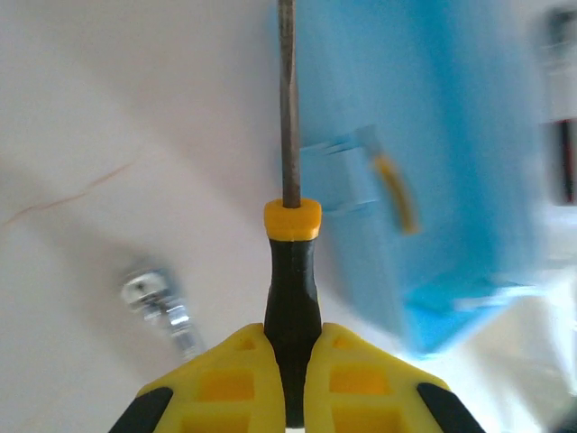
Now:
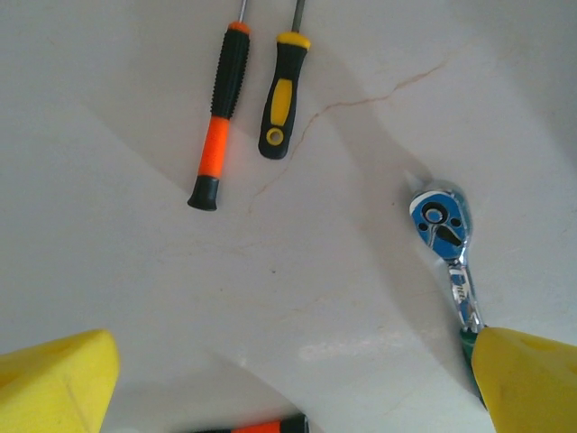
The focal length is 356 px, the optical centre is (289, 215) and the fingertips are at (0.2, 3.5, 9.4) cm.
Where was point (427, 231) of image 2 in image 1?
[147, 305]
